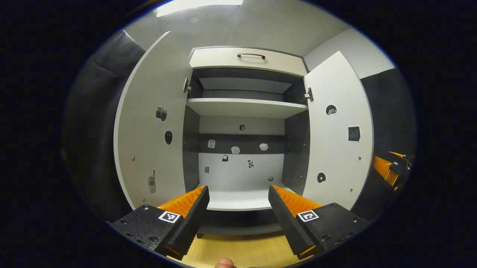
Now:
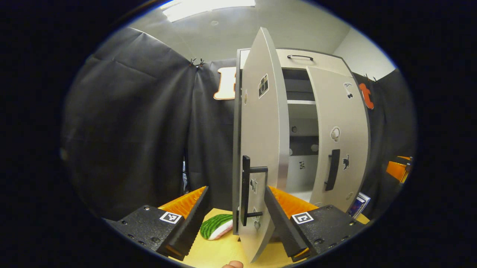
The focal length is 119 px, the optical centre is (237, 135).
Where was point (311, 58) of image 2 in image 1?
[263, 57]
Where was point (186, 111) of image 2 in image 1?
hidden
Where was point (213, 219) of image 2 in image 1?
hidden
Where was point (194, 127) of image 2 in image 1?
hidden
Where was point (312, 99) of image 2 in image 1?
[262, 97]
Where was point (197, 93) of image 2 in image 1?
hidden
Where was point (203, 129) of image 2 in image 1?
hidden
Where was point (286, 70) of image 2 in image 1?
[228, 67]
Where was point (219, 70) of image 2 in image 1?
hidden
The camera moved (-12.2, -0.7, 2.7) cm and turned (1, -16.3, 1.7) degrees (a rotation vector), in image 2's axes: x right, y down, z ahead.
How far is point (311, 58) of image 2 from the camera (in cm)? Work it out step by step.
Match in image 1: (263, 57)
Lens distortion: too large to triangulate
Depth by eye ~ 33.5 cm
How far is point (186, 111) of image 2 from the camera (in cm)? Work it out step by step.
Match in image 1: hidden, so can't triangulate
Depth by eye ~ 70.9 cm
